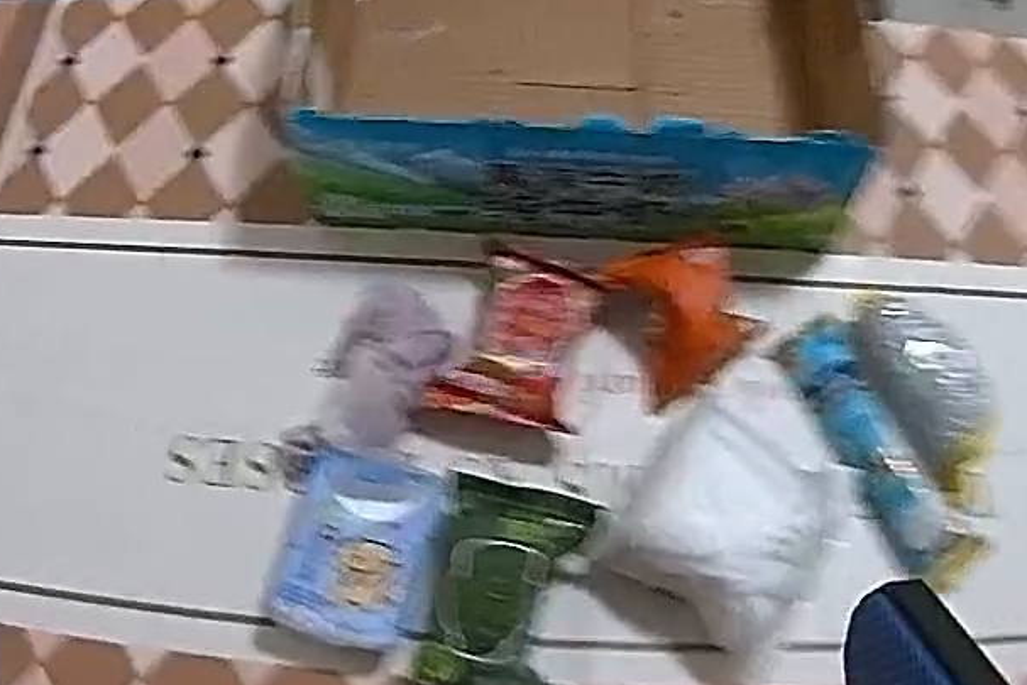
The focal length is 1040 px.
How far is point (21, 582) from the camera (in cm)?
53.2
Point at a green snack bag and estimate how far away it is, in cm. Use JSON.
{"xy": [506, 533], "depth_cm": 52.7}
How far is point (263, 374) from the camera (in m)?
0.590
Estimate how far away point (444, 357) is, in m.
0.583
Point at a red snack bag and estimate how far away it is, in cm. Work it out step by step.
Location: (535, 303)
Edges: (494, 418), (532, 257)
Size in pixels = sqrt((532 - 494)^2 + (418 - 257)^2) = 165 px
True size ≈ 9.6 cm
Distance from the camera = focal length * true size / size in pixels = 1040 * 9.6 / 165 = 60.5 cm
